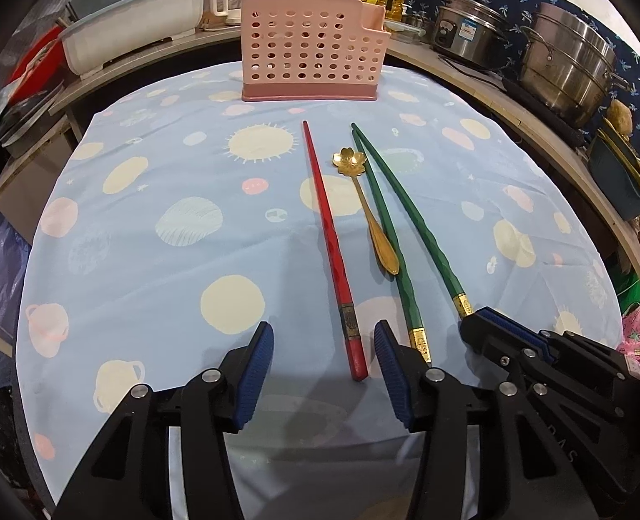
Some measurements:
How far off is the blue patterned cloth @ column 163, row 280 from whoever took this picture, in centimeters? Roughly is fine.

That's 14cm.

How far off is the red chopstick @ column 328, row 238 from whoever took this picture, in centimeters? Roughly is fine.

That's 16cm.

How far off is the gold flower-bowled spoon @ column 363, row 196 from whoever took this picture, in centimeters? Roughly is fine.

That's 19cm.

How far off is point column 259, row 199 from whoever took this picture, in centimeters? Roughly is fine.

That's 18cm.

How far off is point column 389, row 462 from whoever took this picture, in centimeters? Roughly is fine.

That's 9cm.

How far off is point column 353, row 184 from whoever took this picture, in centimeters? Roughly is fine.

That's 19cm.

